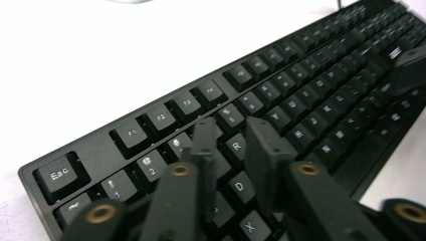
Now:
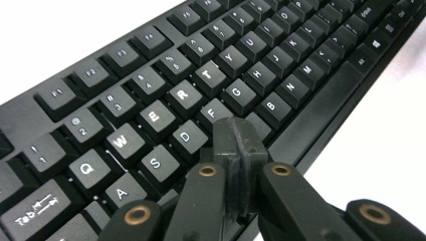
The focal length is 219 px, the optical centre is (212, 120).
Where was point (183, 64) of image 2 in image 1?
[238, 119]
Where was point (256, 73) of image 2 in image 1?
[297, 134]
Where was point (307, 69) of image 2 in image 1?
[339, 134]
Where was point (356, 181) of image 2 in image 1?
out of view
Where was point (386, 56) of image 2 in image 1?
[402, 129]
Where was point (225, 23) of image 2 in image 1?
[272, 85]
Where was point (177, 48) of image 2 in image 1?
[232, 103]
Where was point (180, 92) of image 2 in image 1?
[235, 144]
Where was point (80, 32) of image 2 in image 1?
[141, 73]
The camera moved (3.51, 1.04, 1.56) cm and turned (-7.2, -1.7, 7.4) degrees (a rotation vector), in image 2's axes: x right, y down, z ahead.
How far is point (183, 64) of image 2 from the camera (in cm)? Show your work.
Match in image 1: (238, 119)
Lens distortion: small
Without the rotation = (238, 119) rotated by (7.2, 1.7, -7.4) degrees = (243, 88)
Disparity in x = 243 - 183 = 60 px
Pixels from centre = 243 - 212 = 31 px
Depth = (focal length * move right - pixels from centre * move ahead) / disparity = (219 * 3.51 - 31 * 1.56) / 60 = (768.69 - 48.36) / 60 = 720.33 / 60 = 12.0 cm
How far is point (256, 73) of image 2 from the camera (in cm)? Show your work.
Match in image 1: (297, 134)
Lens distortion: small
Without the rotation = (297, 134) rotated by (7.2, 1.7, -7.4) degrees = (304, 95)
Disparity in x = 304 - 256 = 48 px
Pixels from centre = 304 - 212 = 92 px
Depth = (focal length * move right - pixels from centre * move ahead) / disparity = (219 * 3.51 - 92 * 1.56) / 48 = (768.69 - 143.52) / 48 = 625.17 / 48 = 13.0 cm
